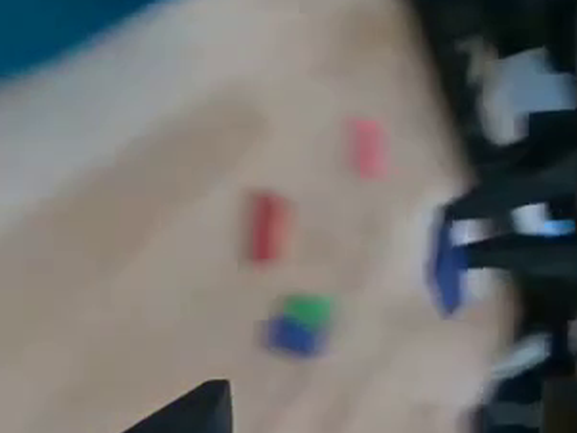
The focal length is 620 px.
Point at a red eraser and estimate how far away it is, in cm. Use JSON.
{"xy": [365, 131], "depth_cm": 53.0}
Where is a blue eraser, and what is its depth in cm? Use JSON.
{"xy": [294, 338], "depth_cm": 42.9}
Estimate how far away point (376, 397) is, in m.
0.511
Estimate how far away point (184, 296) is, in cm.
36.0
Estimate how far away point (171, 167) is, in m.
0.360
